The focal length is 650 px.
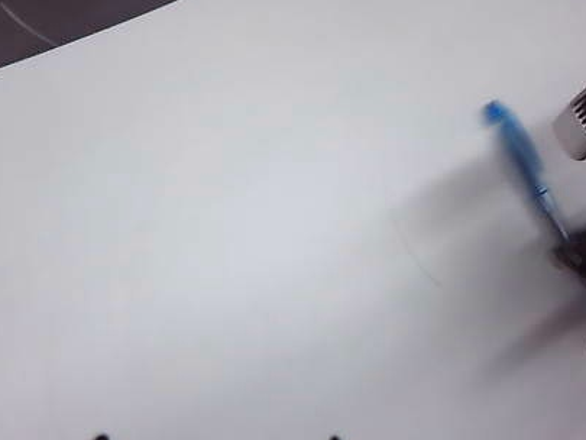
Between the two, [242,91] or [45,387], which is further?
[242,91]

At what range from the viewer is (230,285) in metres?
0.37

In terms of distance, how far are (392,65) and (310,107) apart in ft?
0.21

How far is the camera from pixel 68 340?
0.35 m

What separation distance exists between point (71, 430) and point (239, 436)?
0.285 ft

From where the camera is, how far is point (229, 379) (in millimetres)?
360

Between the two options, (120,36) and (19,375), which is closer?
(19,375)

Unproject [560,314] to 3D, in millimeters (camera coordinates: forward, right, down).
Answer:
(391, 156, 55)

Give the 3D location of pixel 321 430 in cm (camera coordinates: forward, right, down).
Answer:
(35.8, 1.5, 11.3)

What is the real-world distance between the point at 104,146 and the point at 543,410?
0.959 feet

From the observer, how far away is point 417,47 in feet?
1.40

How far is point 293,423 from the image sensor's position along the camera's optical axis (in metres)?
0.36

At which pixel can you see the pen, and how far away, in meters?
(523, 170), 0.413 meters

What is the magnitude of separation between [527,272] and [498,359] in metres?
0.06

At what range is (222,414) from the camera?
35.4cm

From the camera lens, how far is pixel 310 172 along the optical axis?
1.301 feet

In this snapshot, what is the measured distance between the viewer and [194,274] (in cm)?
37.2

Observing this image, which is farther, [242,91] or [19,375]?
[242,91]
